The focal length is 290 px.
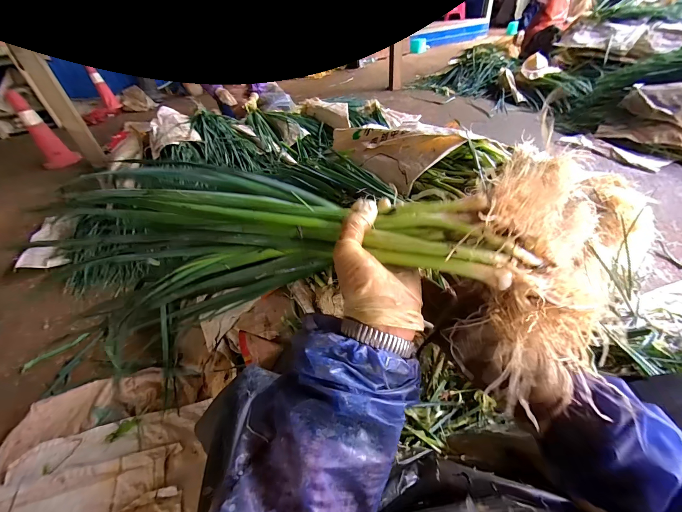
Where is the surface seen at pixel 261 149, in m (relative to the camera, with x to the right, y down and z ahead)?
(-0.416, -0.557, 1.537)

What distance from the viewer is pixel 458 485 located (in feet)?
1.121

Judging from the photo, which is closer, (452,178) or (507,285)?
(507,285)

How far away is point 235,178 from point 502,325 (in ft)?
1.045

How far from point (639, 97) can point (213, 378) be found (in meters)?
2.469

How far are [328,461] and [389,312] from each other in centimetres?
11.4

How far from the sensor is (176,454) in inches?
28.87

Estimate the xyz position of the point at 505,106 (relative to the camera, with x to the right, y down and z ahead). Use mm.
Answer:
(1265, -1147, 2248)

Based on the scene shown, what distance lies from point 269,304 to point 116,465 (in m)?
0.530

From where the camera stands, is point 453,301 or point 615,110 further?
point 615,110

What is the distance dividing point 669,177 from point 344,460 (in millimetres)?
1998

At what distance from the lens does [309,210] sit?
1.033 ft

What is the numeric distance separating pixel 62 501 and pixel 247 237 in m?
0.859

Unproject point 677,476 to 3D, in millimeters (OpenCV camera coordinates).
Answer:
(262, 172, 228)

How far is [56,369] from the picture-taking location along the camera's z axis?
3.193 feet

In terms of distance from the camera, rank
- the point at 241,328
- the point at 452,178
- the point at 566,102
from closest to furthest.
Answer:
the point at 452,178, the point at 241,328, the point at 566,102

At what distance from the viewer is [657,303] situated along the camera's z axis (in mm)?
905

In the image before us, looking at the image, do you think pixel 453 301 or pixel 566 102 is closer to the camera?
pixel 453 301

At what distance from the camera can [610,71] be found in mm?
1934

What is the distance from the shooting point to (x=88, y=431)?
0.790 metres

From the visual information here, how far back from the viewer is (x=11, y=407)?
0.912m

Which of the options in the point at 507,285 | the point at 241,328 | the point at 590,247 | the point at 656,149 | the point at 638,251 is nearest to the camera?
the point at 507,285

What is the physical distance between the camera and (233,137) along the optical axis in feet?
4.847
